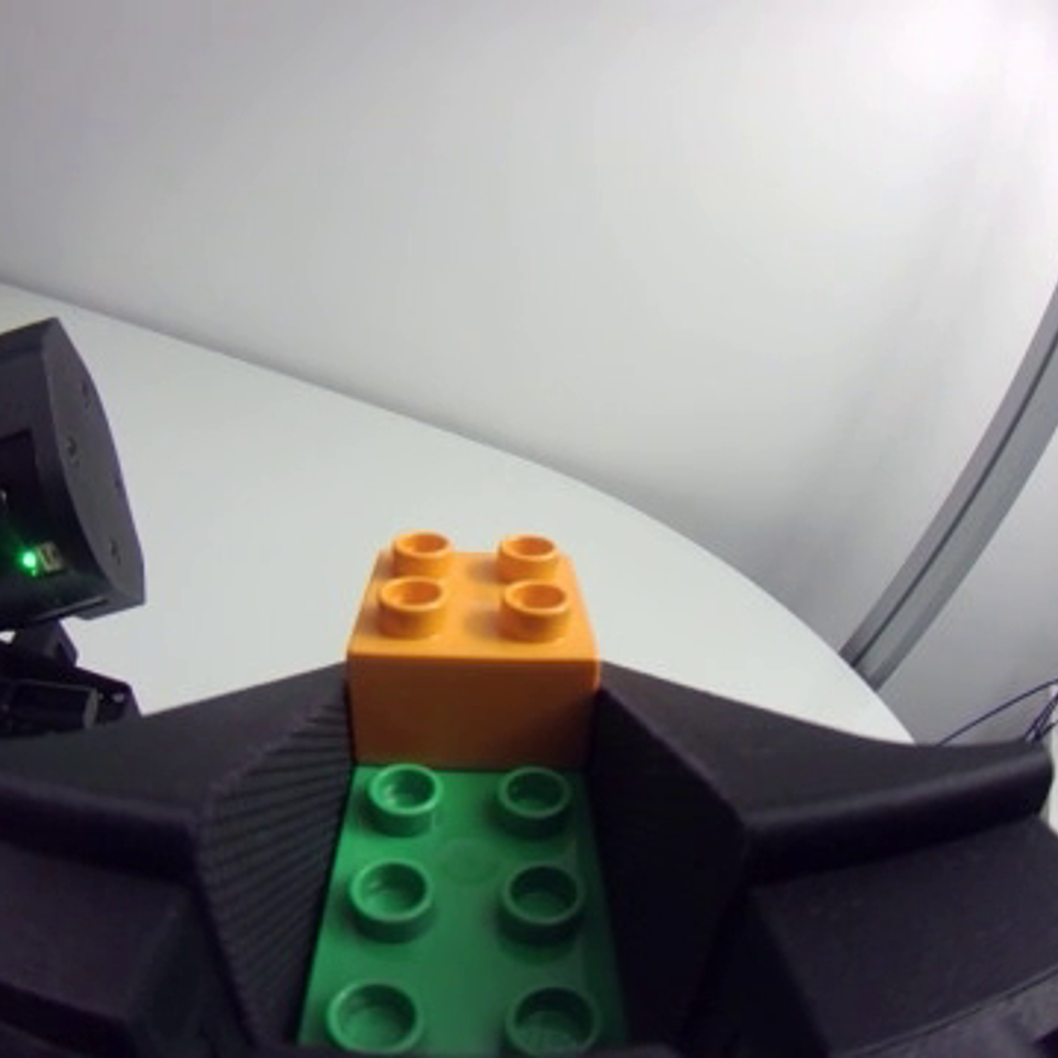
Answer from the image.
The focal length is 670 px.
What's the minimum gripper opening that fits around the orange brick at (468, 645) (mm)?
32 mm.
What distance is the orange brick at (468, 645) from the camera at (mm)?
85 mm.
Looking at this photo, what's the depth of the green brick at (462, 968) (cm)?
6.3 cm.
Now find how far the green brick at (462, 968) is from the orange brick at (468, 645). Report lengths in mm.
42 mm.
